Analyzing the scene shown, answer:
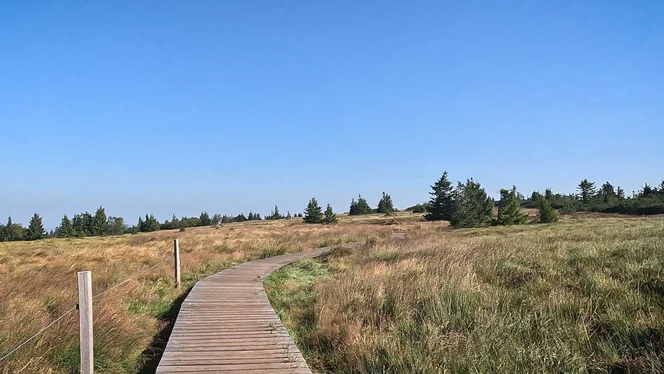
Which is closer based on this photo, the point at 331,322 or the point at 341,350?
the point at 341,350

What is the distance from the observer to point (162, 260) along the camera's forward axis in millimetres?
18552

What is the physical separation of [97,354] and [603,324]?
8.15m

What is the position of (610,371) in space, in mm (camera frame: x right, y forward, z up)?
(3334, 5729, -2256)

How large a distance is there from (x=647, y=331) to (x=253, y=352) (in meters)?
5.88

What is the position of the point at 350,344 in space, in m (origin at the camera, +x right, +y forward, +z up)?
(0.25, 7.10, -2.59)

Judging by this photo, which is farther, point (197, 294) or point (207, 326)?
point (197, 294)

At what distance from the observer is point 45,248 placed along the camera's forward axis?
2772 centimetres

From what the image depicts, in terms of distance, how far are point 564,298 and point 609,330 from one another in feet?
4.86

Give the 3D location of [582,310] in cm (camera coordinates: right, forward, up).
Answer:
(432, 817, -217)

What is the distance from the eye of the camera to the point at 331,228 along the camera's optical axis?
152ft

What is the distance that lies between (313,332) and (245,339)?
139cm

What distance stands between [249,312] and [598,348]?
6707 mm

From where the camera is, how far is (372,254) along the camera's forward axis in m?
19.0

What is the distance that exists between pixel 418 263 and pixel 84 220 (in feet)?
250

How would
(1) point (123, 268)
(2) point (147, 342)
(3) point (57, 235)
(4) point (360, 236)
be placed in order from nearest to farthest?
(2) point (147, 342) → (1) point (123, 268) → (4) point (360, 236) → (3) point (57, 235)

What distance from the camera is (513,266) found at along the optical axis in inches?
532

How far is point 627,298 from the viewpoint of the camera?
8.69 m

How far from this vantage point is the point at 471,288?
994cm

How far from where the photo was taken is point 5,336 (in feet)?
17.8

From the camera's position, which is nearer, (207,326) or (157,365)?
(157,365)

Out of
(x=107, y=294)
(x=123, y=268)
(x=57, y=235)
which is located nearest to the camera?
(x=107, y=294)

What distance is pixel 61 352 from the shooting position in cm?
577
